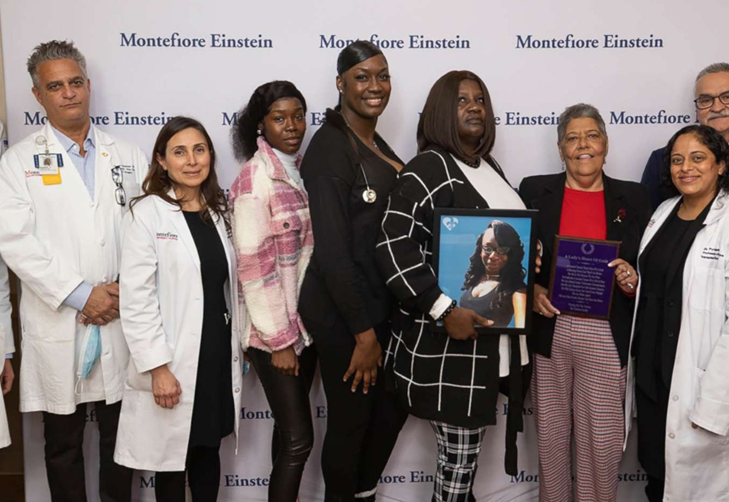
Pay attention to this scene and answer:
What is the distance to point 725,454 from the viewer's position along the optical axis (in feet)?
7.74

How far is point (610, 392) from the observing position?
254 cm

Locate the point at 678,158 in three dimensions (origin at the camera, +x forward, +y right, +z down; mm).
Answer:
(2312, 1058, -320)

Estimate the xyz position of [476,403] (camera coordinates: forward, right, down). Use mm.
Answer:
(2367, 387, 538)

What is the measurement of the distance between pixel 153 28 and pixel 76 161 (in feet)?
2.53

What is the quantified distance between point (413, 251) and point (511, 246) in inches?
13.4

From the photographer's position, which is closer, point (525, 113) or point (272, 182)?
point (272, 182)

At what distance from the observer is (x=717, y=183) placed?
93.2 inches

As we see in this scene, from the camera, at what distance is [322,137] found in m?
2.35

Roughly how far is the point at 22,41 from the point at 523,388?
2.57 meters

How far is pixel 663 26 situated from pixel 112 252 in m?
2.64

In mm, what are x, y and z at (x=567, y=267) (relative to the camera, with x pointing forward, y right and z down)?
(2461, 733, 57)

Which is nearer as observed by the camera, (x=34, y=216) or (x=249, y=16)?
(x=34, y=216)

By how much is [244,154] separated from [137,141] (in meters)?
0.63

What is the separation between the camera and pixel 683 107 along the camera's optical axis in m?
3.14

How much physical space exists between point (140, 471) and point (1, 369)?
0.87 m

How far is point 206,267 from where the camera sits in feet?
7.54

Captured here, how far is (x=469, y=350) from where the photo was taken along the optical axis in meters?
2.35

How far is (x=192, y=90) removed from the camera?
9.43 ft

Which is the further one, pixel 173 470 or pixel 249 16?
pixel 249 16

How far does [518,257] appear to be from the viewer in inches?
90.8
